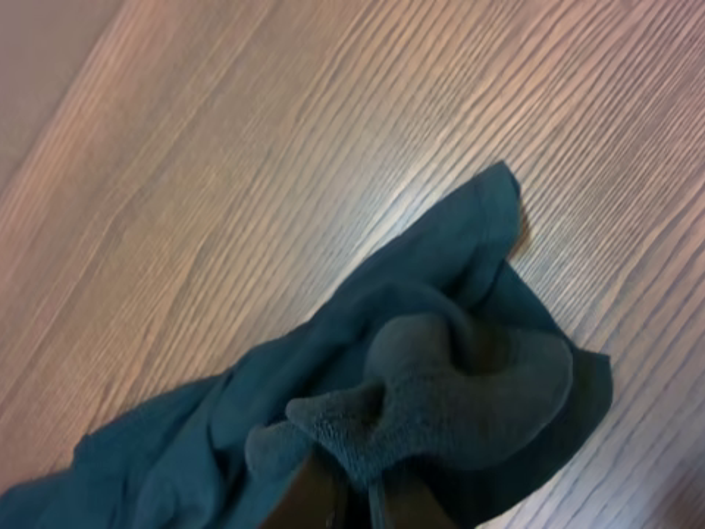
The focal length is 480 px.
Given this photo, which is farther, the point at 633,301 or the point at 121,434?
the point at 121,434

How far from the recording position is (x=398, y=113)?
1.263 ft

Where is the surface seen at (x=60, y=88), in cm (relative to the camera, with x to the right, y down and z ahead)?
(-31.6, -19.0, 51.4)

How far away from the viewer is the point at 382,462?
70 mm

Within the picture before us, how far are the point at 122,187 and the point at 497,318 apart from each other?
1.232 feet

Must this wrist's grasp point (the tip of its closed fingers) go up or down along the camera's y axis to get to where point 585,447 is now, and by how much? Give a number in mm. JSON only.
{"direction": "down", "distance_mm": 88}

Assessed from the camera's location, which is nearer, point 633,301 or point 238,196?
point 633,301

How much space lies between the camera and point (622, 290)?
1.043ft

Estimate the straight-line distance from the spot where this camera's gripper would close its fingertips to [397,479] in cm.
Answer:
3.1

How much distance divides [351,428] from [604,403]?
0.29m

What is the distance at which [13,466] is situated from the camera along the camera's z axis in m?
0.48

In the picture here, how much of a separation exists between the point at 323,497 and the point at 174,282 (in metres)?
0.41

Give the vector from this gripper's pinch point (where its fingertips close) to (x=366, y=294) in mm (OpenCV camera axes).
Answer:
(10, -12, 258)

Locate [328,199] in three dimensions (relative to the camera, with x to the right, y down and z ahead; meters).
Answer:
(-0.020, -0.054, 0.397)

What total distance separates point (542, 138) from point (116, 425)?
1.422 feet

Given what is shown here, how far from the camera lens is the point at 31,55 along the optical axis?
1.559ft

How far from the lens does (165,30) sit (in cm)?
47.8

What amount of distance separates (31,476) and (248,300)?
0.970 feet

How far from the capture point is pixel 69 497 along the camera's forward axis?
1.428 ft

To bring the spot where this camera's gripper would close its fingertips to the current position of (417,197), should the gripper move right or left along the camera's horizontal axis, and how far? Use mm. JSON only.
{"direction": "right", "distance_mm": 50}

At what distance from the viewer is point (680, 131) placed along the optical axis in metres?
0.32

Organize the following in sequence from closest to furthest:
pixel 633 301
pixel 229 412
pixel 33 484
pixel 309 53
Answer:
pixel 633 301 < pixel 229 412 < pixel 309 53 < pixel 33 484

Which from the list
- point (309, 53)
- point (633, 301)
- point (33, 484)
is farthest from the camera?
point (33, 484)

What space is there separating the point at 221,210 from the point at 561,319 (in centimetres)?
29.6

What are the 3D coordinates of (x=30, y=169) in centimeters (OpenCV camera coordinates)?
(-35.2, -10.4, 51.9)

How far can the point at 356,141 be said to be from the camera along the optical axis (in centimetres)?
39.5

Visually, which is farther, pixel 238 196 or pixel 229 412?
pixel 238 196
